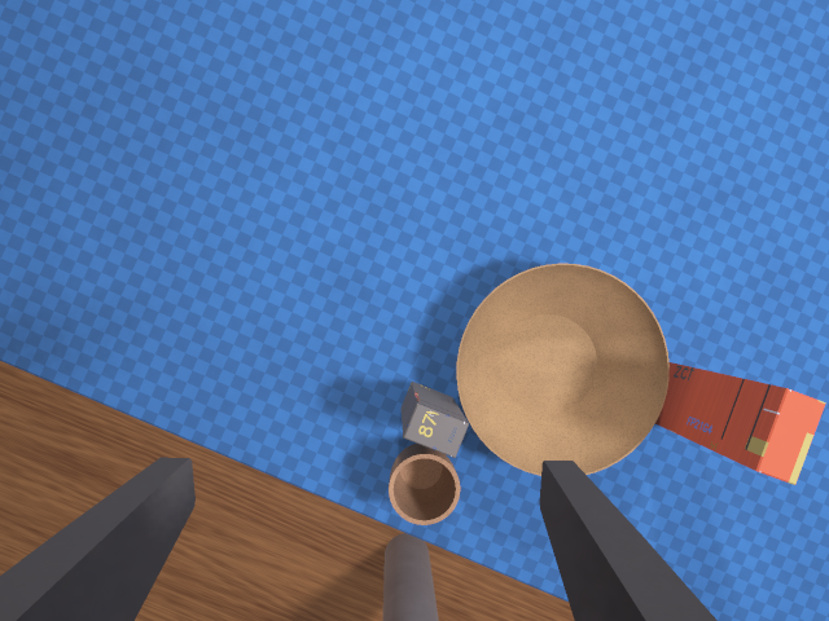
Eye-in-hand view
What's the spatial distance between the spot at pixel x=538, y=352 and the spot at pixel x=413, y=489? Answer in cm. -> 14
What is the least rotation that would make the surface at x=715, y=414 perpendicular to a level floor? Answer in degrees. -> 0
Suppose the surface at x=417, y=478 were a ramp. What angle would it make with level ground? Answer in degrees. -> 0
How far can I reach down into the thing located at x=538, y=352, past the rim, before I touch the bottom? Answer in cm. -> 4
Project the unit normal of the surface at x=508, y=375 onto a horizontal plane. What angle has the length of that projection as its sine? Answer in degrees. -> 0
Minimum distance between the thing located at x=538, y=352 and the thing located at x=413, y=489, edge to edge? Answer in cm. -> 3
